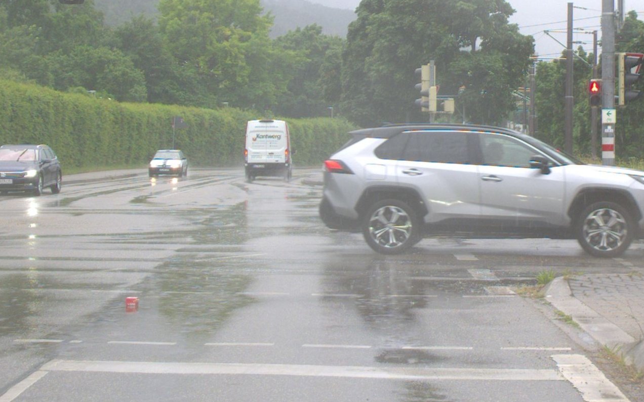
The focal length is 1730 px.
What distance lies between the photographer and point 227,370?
1126cm

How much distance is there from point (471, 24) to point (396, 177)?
3704 centimetres

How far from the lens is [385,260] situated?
21.9 m

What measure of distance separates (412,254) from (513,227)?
132cm

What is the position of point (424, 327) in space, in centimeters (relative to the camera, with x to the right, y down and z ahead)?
(129, 159, 2193)

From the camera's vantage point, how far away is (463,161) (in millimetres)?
22895

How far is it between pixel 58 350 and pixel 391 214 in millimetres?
10029

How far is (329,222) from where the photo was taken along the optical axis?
2217 centimetres

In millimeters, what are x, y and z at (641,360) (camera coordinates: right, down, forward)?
(2113, 1050, 11448)

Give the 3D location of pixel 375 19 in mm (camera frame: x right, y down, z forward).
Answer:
(2197, -7334, 70373)

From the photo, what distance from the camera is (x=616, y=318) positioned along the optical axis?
47.0ft

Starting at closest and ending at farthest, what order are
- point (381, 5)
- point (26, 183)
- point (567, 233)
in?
point (567, 233), point (26, 183), point (381, 5)

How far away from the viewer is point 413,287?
22.0m

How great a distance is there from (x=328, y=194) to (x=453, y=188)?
1594 millimetres

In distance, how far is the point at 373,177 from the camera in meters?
22.1

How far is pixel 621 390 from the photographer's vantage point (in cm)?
1042

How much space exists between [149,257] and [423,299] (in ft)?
11.6

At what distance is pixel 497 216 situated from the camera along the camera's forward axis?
2183cm

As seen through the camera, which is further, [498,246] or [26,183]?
[26,183]

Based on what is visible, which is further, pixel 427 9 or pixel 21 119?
pixel 21 119

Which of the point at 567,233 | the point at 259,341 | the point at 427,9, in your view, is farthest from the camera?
the point at 427,9

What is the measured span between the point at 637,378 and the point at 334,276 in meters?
12.0

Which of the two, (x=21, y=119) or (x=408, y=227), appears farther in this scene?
(x=21, y=119)
